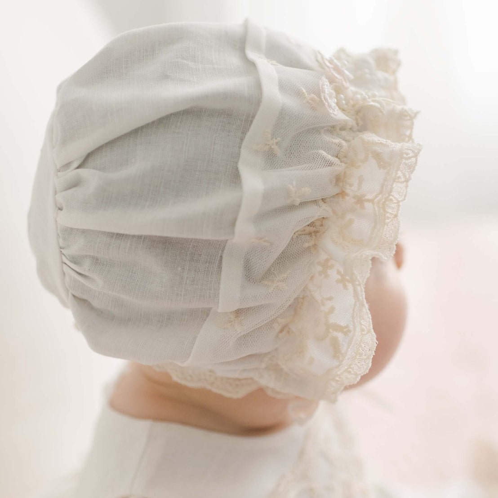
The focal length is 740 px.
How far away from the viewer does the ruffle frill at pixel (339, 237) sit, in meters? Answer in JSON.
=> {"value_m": 0.311}
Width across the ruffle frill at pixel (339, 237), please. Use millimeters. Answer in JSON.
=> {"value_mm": 42}
